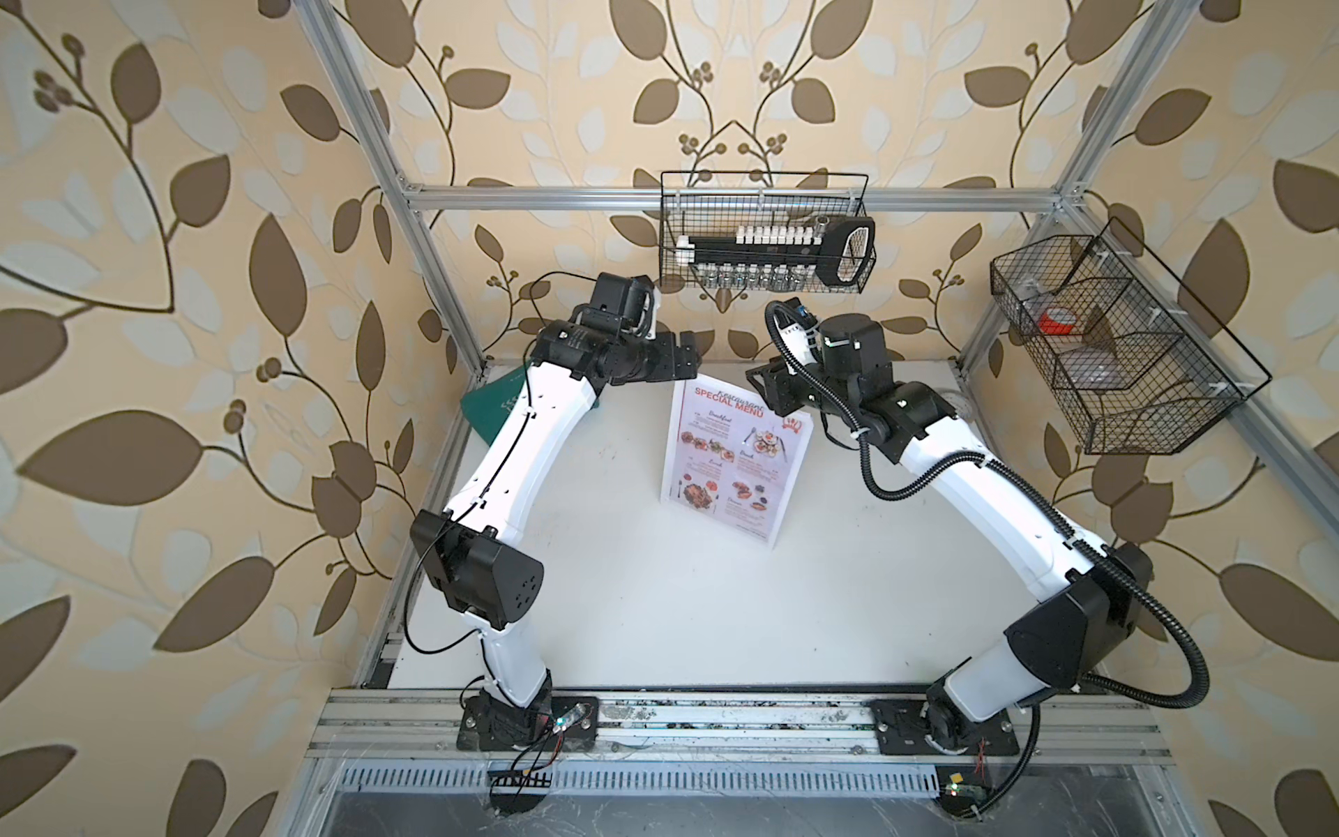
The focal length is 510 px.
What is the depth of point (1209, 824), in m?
0.678
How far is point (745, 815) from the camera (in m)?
0.692
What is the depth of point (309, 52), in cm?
75.1
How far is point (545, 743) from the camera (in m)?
0.734
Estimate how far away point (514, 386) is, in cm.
112.1
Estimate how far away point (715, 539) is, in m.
0.939
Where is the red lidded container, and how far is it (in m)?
(1055, 321), 0.822 m
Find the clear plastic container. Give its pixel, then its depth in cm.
(1086, 370), 73.9 cm
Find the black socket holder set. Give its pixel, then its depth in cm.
(837, 251), 85.8 cm
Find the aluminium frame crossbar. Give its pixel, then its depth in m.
(409, 197), 0.930 m
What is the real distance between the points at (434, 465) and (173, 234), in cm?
63.8
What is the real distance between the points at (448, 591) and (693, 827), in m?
0.483
